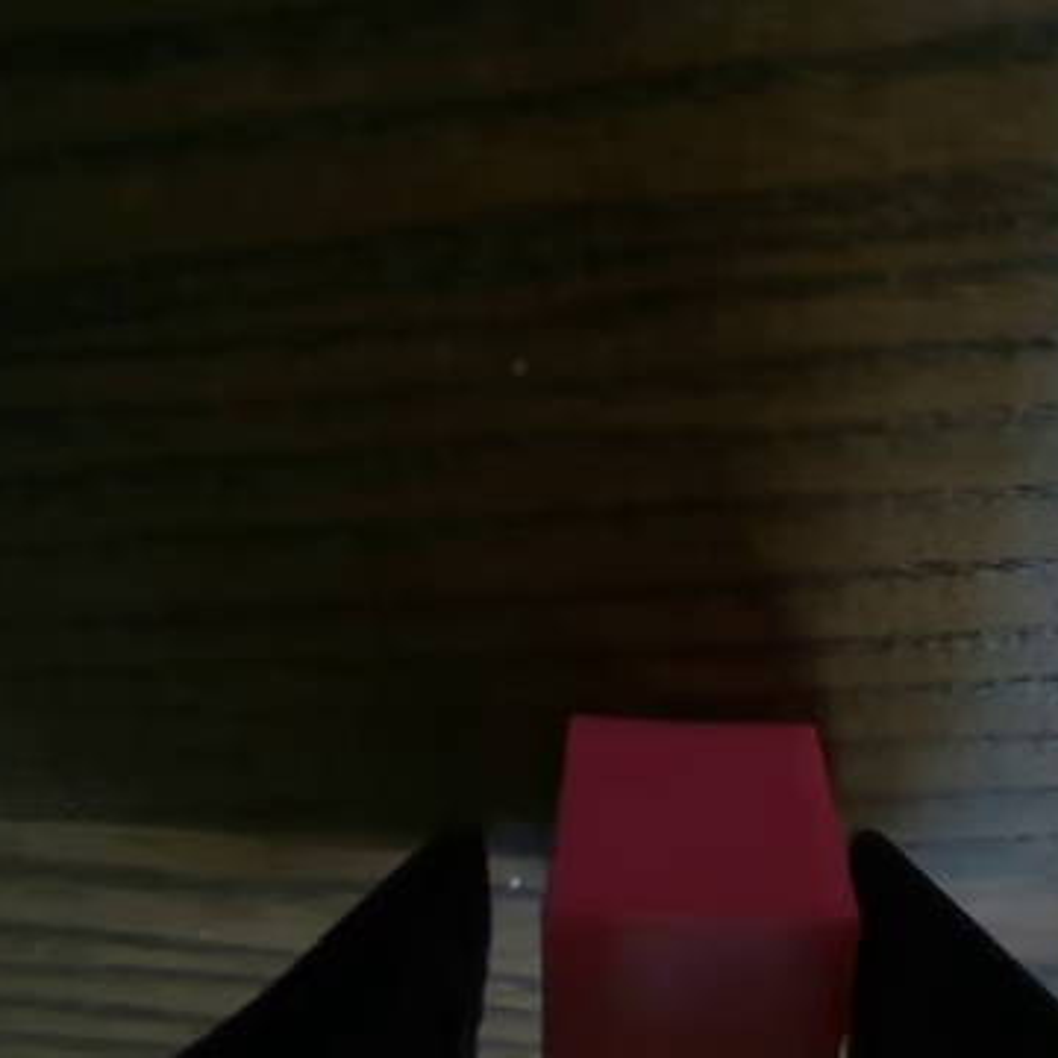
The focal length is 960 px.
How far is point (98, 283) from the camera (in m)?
0.085
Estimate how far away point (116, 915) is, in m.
0.113
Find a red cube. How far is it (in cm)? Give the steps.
Position in the image: (700, 900)
Edges: (551, 887), (850, 887)
Size in the image = 850 - 551 = 299 px
True size ≈ 2.5 cm
Depth = focal length * true size / size in the image = 960 * 2.5 / 299 = 8.0 cm
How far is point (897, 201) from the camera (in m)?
0.081
